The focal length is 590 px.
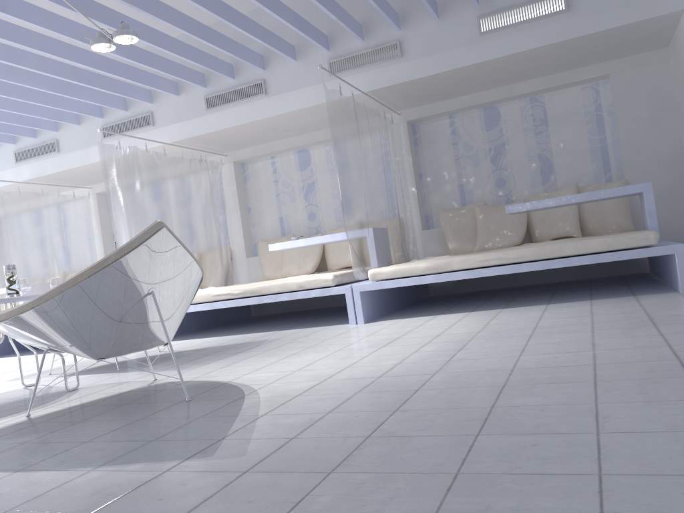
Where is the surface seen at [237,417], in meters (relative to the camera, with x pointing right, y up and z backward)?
(-0.36, -0.55, -2.03)

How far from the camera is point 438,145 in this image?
6403mm

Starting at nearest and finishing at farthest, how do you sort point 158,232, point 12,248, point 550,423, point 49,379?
1. point 550,423
2. point 158,232
3. point 49,379
4. point 12,248

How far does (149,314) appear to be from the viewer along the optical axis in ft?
8.46

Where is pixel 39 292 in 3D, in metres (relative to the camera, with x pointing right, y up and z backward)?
(-3.63, -0.44, -7.09)

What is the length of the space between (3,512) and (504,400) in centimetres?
134

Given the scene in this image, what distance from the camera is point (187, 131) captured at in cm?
621

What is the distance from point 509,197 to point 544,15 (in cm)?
190

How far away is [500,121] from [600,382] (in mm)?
4765

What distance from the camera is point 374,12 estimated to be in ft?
17.6

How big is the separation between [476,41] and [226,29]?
2.53m

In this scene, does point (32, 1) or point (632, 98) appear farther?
point (632, 98)

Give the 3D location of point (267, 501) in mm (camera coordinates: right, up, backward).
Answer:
(-155, -510, -1231)

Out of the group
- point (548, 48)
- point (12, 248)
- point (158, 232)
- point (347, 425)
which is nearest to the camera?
point (347, 425)

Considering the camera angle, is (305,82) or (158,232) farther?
(305,82)

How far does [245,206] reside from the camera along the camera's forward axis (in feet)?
23.9

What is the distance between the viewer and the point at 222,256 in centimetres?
678

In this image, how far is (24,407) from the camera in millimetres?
2853

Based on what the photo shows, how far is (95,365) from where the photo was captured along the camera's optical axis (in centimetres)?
420

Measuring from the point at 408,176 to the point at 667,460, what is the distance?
5337 millimetres

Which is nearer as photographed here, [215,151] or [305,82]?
[305,82]

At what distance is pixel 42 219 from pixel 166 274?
5.56 meters

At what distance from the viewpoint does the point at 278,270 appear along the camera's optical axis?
6.83 meters
